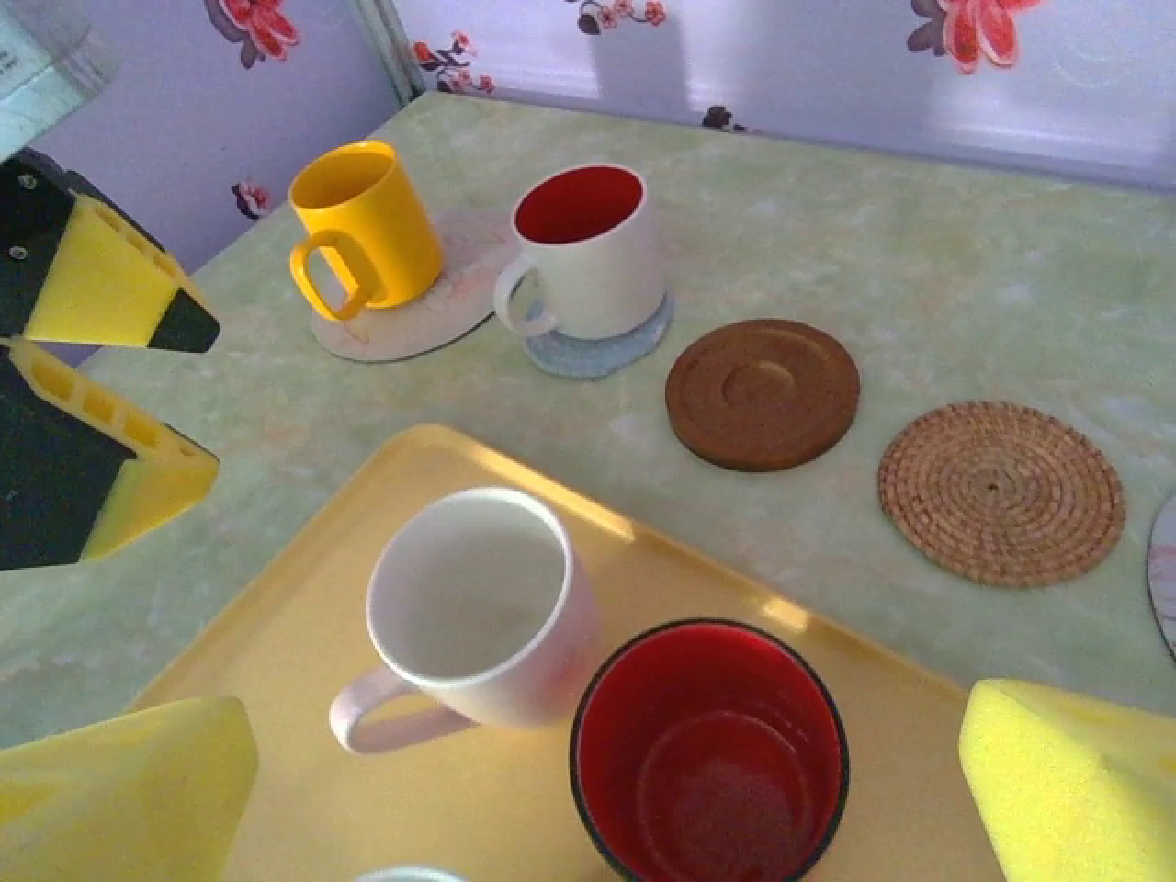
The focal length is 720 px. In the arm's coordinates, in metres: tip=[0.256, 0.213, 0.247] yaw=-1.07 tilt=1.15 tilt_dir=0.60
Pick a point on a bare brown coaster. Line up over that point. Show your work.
Bare brown coaster: at (763, 390)
Where the gripper would land: below the image
Error right in the image: about 0.049 m
Error up in the image: about 0.262 m
Image right, in the arm's axes = (cos(yaw), sin(yaw)) = (cos(-1.07), sin(-1.07)) = (0.480, -0.877)
Image up, in the arm's axes = (-sin(yaw), cos(yaw)) = (0.877, 0.480)
Move = error right * image right + error up * image up = 0.049 * (0.480, -0.877) + 0.262 * (0.877, 0.480) = (0.253, 0.083) m
New position = tip + move = (0.256, 0.213) + (0.253, 0.083) = (0.509, 0.296) m
Distance to move = sqrt(0.253^2 + 0.083^2) = 0.266 m
Lined up already (within 0.02 m)? 0.266 >= 0.02, so no
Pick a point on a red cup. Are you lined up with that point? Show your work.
Red cup: at (708, 754)
Where the gripper would land: below the image
Error right in the image: about -0.006 m
Error up in the image: about 0.062 m
Image right, in the arm's axes = (cos(yaw), sin(yaw)) = (cos(-1.07), sin(-1.07)) = (0.480, -0.877)
Image up, in the arm's axes = (-sin(yaw), cos(yaw)) = (0.877, 0.480)
Move = error right * image right + error up * image up = -0.006 * (0.480, -0.877) + 0.062 * (0.877, 0.480) = (0.051, 0.035) m
New position = tip + move = (0.256, 0.213) + (0.051, 0.035) = (0.307, 0.248) m
Distance to move = sqrt(0.051^2 + 0.035^2) = 0.062 m
Lined up (within 0.02 m)? 0.062 >= 0.02, so no
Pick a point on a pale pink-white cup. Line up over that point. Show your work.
Pale pink-white cup: at (474, 609)
Where the gripper would land: below the image
Error right in the image: about -0.102 m
Error up in the image: about 0.124 m
Image right, in the arm's axes = (cos(yaw), sin(yaw)) = (cos(-1.07), sin(-1.07)) = (0.480, -0.877)
Image up, in the arm's axes = (-sin(yaw), cos(yaw)) = (0.877, 0.480)
Move = error right * image right + error up * image up = -0.102 * (0.480, -0.877) + 0.124 * (0.877, 0.480) = (0.060, 0.149) m
New position = tip + move = (0.256, 0.213) + (0.060, 0.149) = (0.316, 0.362) m
Distance to move = sqrt(0.060^2 + 0.149^2) = 0.161 m
Lined up already (within 0.02 m)? 0.161 >= 0.02, so no
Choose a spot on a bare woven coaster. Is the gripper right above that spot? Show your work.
Bare woven coaster: at (1002, 489)
Where the gripper would land: below the image
Error right in the image: about 0.150 m
Error up in the image: about 0.174 m
Image right, in the arm's axes = (cos(yaw), sin(yaw)) = (cos(-1.07), sin(-1.07)) = (0.480, -0.877)
Image up, in the arm's axes = (-sin(yaw), cos(yaw)) = (0.877, 0.480)
Move = error right * image right + error up * image up = 0.150 * (0.480, -0.877) + 0.174 * (0.877, 0.480) = (0.225, -0.048) m
New position = tip + move = (0.256, 0.213) + (0.225, -0.048) = (0.481, 0.165) m
Distance to move = sqrt(0.225^2 + (-0.048)^2) = 0.230 m
Lined up (within 0.02 m)? 0.230 >= 0.02, so no
